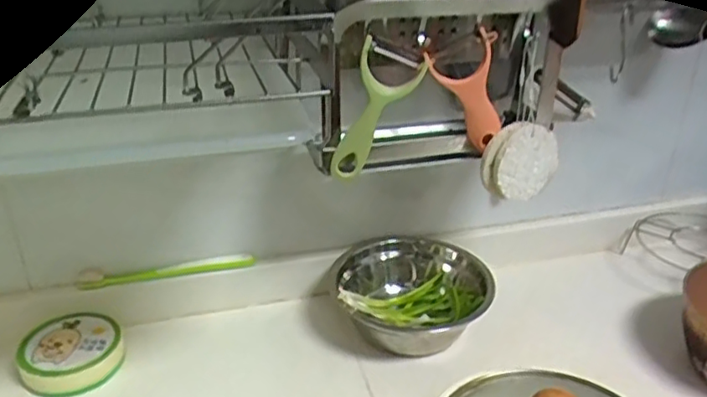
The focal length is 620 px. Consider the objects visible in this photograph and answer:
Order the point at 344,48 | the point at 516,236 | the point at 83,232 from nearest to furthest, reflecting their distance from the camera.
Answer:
the point at 344,48, the point at 83,232, the point at 516,236

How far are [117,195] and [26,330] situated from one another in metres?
0.183

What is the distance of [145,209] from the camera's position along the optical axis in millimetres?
665

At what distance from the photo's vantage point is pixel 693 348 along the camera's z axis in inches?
23.93

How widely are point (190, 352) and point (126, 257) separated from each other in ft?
0.437

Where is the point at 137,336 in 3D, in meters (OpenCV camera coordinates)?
(-0.232, 0.148, 0.667)

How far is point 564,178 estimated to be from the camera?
106.3cm

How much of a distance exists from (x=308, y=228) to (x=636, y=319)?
38.6 centimetres

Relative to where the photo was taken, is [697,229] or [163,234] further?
[697,229]

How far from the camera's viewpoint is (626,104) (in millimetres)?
746

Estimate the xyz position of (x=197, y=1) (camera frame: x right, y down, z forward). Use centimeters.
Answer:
(-14.6, -18.4, 57.9)

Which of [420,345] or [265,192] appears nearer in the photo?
[420,345]

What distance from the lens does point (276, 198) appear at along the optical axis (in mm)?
707

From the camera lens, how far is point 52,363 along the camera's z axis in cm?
60.3

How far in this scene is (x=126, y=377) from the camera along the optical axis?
1.996ft

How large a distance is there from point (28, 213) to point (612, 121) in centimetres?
69.0

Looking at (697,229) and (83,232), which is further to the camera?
(697,229)

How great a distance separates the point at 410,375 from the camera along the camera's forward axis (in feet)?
2.078

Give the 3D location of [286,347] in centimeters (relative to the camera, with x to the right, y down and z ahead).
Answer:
(-6.9, 15.3, 63.8)

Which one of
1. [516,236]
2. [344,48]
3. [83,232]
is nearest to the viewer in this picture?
[344,48]

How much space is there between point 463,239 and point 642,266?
0.232 metres

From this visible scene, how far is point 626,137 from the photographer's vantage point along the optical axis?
2.724 ft

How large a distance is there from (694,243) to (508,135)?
390 mm
